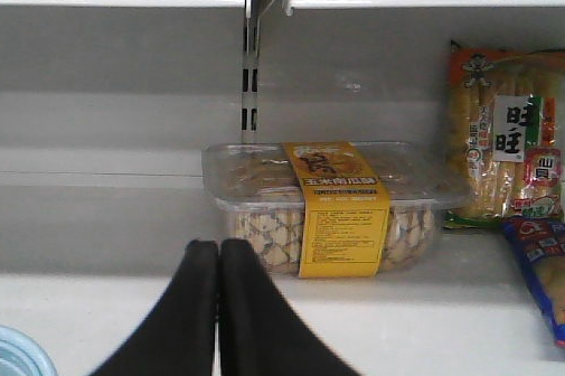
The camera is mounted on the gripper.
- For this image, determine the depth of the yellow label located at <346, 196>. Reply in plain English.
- 47.3 cm, roughly.
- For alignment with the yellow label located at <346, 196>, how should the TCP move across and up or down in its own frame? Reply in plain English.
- Shift 11.4 cm to the right and 14.2 cm down.
